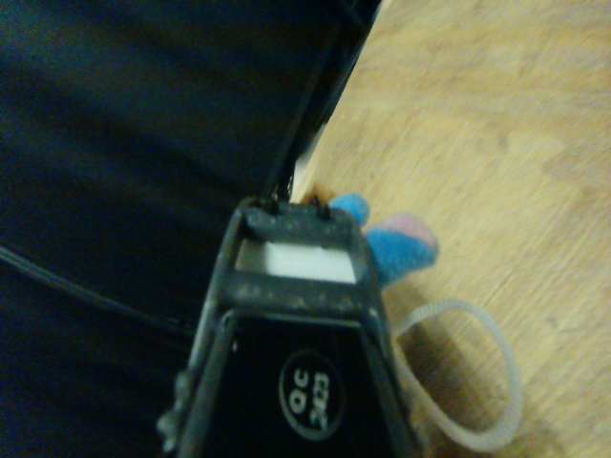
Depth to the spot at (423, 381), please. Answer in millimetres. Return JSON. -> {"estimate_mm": 184}
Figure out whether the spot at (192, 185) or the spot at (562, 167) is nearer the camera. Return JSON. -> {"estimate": "spot at (562, 167)"}
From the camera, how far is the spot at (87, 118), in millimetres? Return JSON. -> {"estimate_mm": 470}
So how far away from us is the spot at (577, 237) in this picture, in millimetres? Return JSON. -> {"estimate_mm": 134}
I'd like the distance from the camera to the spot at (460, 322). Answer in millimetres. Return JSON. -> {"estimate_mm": 174}
